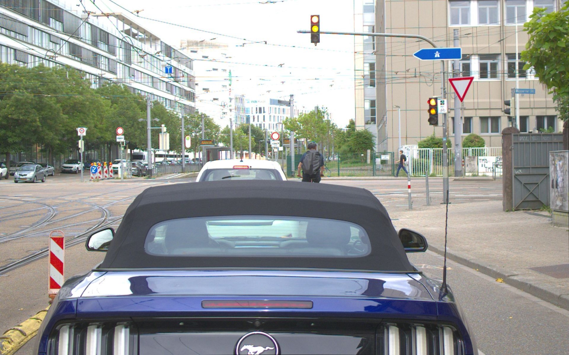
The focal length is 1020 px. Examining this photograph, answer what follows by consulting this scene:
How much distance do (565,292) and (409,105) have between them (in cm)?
6961

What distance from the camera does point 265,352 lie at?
3602mm

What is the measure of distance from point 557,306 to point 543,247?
511 cm

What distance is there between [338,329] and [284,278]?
0.57m

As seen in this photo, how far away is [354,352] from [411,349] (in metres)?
0.28

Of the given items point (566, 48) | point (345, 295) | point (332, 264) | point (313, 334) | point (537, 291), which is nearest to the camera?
point (313, 334)

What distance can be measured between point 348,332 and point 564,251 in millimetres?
12032

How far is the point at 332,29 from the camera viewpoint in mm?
29782

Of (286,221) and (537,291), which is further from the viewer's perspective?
(537,291)

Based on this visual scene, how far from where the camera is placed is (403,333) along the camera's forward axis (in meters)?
3.62

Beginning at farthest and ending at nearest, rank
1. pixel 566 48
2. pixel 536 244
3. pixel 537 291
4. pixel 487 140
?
1. pixel 487 140
2. pixel 566 48
3. pixel 536 244
4. pixel 537 291

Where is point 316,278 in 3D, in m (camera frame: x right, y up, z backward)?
(0.14, -0.42, -4.10)

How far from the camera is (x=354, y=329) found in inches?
142

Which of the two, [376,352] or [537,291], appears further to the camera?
[537,291]

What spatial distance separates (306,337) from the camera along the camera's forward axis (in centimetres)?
359

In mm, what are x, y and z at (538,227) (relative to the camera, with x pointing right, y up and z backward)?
(4823, -1009, -19135)

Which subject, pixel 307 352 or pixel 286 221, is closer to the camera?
pixel 307 352

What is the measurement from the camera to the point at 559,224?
19.5 metres

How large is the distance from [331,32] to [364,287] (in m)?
25.9

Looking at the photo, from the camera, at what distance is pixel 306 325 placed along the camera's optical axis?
11.8 feet

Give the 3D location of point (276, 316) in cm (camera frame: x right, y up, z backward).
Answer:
(-2, -50, -360)

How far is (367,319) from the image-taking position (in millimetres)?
3641

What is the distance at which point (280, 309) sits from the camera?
3755 millimetres
